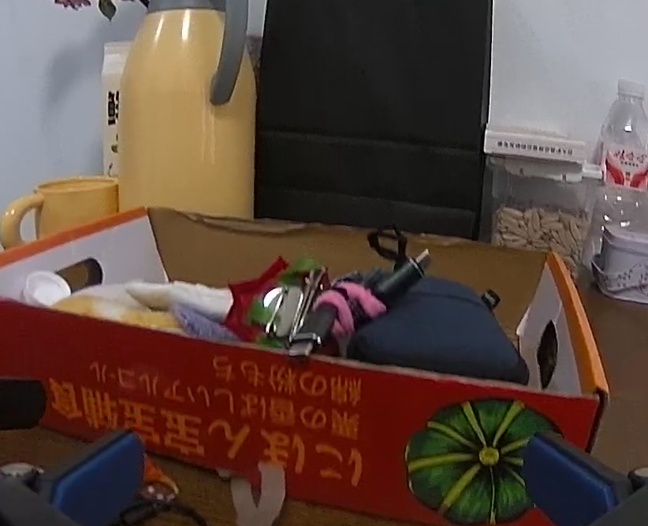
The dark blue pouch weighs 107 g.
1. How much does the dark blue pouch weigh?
It weighs 107 g.
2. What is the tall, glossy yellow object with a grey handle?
It is a jug-style thermos flask.
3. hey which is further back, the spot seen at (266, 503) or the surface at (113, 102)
the surface at (113, 102)
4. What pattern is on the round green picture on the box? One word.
Stripes
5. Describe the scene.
An open red cardboard box with upside-down printed text sits on a brown table, holding a dark blue pouch and a jumble of small items. Behind it are a yellow mug, a yellow jug, a black panel, a clear container and a plastic bottle. Blue-and-black gripper parts show at the bottom corners.
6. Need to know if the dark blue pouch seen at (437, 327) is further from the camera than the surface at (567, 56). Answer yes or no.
no
